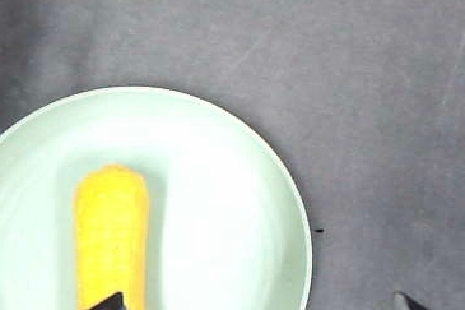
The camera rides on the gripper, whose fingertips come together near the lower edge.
(1) How far off is the plate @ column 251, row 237 from the hand's fingertips? Round it. Spell it out.
Solution: Twenty-one centimetres
